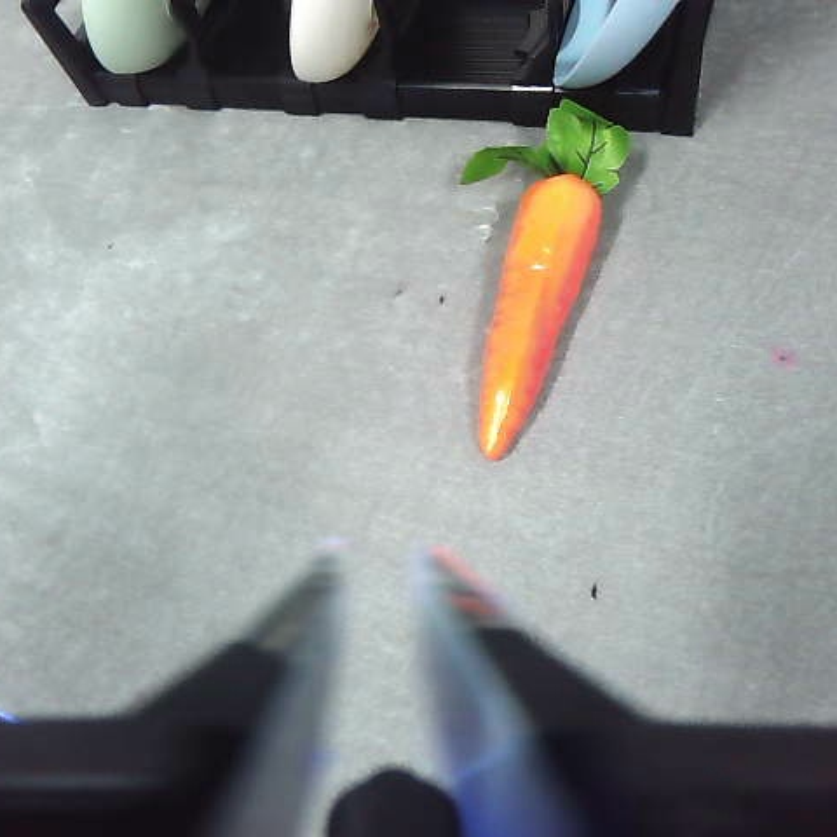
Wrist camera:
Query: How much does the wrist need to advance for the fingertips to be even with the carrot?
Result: 24.9 cm
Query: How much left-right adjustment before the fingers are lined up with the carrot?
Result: 8.0 cm to the right
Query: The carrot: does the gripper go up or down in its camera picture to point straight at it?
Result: up
